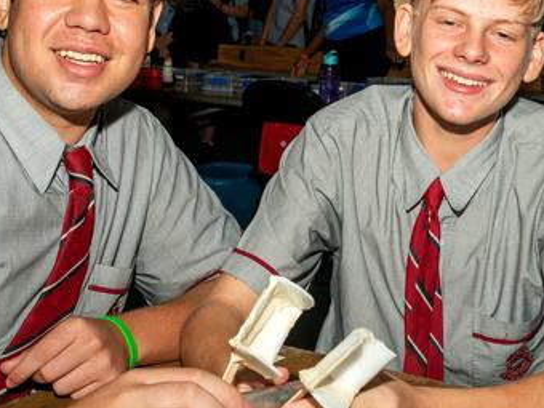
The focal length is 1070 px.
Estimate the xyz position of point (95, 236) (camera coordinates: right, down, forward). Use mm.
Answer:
(-264, 48, 1592)

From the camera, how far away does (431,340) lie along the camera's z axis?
1.70 meters

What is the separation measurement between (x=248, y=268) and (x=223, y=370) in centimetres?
31

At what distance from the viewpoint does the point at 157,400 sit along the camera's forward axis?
0.96m

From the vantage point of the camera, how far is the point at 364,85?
513 cm

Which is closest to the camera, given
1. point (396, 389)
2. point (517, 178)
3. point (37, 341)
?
point (396, 389)

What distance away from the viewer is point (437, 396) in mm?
1216

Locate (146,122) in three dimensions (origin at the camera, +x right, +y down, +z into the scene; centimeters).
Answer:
(-21, -13, 177)

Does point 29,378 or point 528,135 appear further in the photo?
point 528,135

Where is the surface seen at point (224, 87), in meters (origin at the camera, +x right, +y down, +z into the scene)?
(-0.24, -0.59, 5.45)

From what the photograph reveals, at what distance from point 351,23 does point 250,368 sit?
586cm

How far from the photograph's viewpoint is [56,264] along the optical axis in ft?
4.91

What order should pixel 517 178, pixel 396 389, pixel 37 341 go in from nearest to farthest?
pixel 396 389 → pixel 37 341 → pixel 517 178

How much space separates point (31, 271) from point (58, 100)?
244 millimetres

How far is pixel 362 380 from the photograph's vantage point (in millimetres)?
1020

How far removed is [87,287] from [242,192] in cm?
245

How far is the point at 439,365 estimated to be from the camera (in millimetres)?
1721

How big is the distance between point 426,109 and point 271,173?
1819 mm

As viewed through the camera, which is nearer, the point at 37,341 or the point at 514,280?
the point at 37,341

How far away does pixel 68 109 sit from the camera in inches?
59.6

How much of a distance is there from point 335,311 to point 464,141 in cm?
40

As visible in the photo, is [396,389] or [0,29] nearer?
[396,389]

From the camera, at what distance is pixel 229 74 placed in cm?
553
